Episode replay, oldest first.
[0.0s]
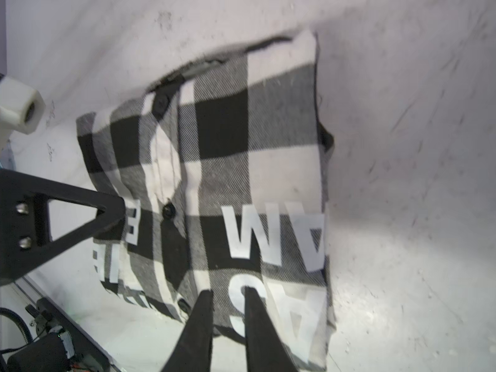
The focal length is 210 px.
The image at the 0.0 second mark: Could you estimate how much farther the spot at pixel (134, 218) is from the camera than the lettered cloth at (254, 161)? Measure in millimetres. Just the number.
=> 54
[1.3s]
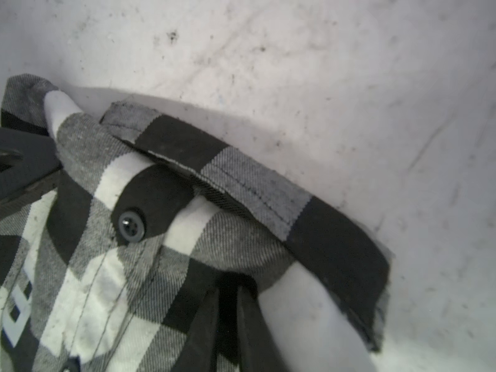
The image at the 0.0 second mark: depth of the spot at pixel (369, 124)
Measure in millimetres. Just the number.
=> 142
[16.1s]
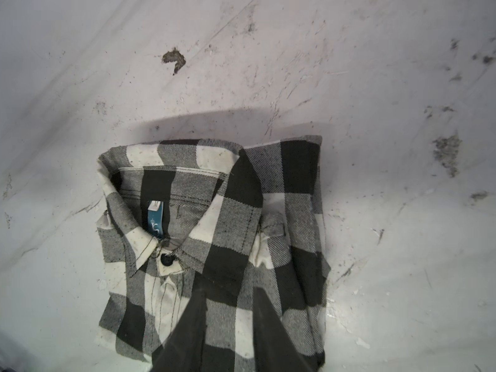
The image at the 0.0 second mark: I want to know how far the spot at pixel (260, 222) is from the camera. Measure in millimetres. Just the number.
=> 129
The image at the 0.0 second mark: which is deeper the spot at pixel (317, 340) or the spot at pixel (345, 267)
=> spot at pixel (345, 267)
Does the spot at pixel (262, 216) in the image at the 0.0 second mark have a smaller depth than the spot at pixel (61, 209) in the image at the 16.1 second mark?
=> Yes
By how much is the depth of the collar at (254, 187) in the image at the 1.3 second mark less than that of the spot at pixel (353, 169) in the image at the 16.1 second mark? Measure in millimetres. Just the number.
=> 94
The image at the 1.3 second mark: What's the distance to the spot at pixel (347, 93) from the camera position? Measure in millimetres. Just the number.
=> 88
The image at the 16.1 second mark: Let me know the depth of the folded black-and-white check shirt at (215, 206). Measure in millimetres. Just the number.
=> 162
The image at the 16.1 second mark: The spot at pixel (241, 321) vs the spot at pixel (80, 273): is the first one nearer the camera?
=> Yes
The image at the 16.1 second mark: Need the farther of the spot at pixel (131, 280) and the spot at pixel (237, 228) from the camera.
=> spot at pixel (131, 280)
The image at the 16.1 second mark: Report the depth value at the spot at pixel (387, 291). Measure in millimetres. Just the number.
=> 177
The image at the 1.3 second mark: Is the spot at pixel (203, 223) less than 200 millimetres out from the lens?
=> Yes
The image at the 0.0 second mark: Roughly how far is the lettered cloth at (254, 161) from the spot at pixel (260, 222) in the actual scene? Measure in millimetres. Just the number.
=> 34
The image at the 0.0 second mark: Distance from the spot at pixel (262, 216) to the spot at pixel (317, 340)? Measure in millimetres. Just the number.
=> 70
